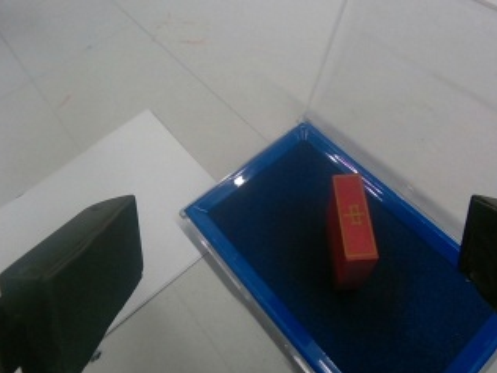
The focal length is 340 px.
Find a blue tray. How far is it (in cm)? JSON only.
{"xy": [414, 326], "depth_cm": 13.5}
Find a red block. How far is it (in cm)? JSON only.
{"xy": [353, 249], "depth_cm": 10.8}
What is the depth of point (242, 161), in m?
0.20
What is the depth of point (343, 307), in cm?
14.1
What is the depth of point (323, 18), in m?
0.26
